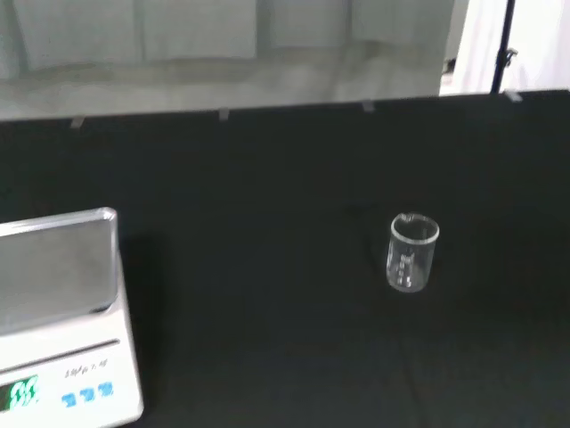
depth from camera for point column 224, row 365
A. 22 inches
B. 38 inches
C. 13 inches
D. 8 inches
A
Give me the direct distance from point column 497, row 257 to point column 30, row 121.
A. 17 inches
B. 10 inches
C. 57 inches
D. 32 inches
D
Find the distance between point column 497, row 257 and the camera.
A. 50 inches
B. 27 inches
B
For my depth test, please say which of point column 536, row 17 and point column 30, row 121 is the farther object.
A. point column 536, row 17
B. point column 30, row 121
A
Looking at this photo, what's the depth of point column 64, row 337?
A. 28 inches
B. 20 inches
B
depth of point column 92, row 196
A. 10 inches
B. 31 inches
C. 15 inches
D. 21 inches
B
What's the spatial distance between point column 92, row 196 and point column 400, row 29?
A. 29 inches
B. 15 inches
A
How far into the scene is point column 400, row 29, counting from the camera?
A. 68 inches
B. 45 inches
B
